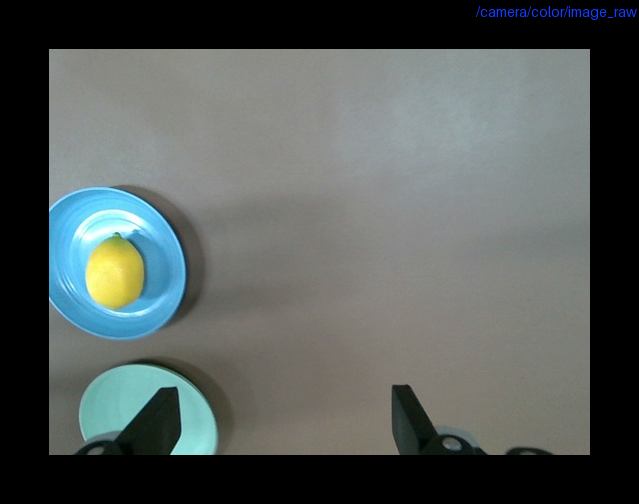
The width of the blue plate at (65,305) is twenty centimetres.
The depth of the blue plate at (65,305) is forty-eight centimetres.
